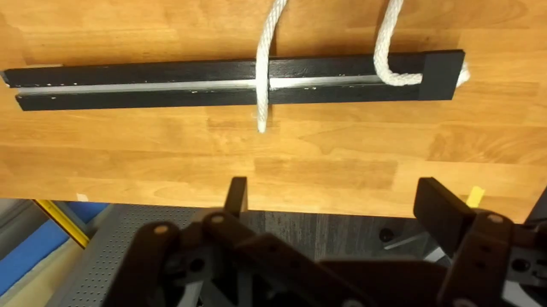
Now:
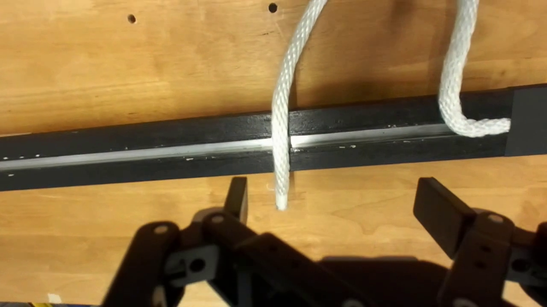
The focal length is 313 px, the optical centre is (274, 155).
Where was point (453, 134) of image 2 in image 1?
[383, 83]
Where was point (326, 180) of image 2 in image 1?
[296, 113]
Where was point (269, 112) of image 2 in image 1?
[254, 60]
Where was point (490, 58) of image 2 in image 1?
[419, 26]
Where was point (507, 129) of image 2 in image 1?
[419, 81]
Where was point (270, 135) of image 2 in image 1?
[254, 77]
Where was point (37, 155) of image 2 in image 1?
[75, 83]
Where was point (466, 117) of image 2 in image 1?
[392, 72]
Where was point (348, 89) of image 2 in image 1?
[315, 43]
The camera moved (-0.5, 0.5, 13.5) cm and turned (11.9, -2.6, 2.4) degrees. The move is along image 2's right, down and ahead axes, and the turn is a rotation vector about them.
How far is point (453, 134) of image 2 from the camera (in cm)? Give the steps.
In image 1: (383, 83)
Lens distortion: small
With the camera's turn undone = (383, 83) rotated by (-11.9, 2.6, -2.4) degrees = (394, 144)
Shift in x = 394 - 453 = -59 px
Pixels from centre = 394 - 274 = 120 px
Depth = (focal length * move right - pixels from centre * move ahead) / shift = (313 * (-0.5) - 120 * 13.5) / (-59) = (-156.5 - 1620) / (-59) = -1776.5 / (-59) = 30.1 cm
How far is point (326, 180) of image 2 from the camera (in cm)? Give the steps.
In image 1: (296, 113)
Lens distortion: small
With the camera's turn undone = (296, 113) rotated by (-11.9, 2.6, -2.4) degrees = (310, 177)
Shift in x = 310 - 326 = -16 px
Pixels from centre = 310 - 274 = 36 px
Depth = (focal length * move right - pixels from centre * move ahead) / shift = (313 * (-0.5) - 36 * 13.5) / (-16) = (-156.5 - 486) / (-16) = -642.5 / (-16) = 40.2 cm
